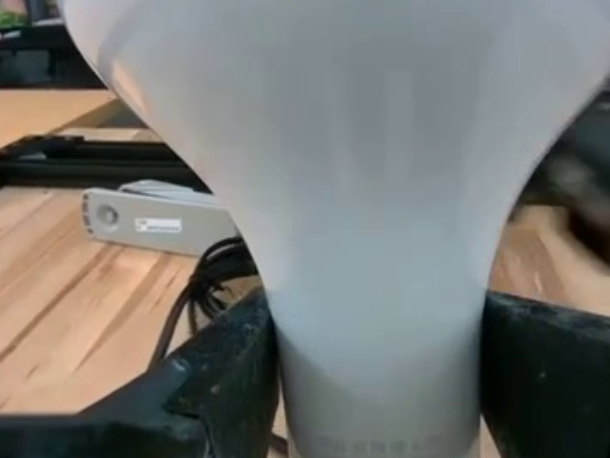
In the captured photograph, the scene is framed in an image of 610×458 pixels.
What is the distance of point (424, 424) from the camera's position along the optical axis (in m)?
0.09

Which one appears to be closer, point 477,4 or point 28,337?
point 477,4

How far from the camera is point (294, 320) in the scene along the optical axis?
3.44 inches

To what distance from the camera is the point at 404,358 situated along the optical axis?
0.278 feet

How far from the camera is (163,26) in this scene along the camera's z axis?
0.206ft

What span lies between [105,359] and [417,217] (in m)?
0.23

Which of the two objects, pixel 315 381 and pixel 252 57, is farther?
pixel 315 381

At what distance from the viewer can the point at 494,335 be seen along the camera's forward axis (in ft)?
0.30

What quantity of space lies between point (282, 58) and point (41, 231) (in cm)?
38.9

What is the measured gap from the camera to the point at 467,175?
0.07m

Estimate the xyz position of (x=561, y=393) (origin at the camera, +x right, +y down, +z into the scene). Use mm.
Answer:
(34, 22, 74)

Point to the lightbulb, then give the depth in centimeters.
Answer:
(373, 164), 7.0 centimeters

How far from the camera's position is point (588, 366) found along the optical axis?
69 mm

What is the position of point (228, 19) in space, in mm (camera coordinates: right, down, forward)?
(-8, -23, 60)

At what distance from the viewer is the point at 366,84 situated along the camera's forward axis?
0.206 ft

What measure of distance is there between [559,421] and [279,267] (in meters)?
0.04

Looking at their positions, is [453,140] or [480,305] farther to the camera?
[480,305]
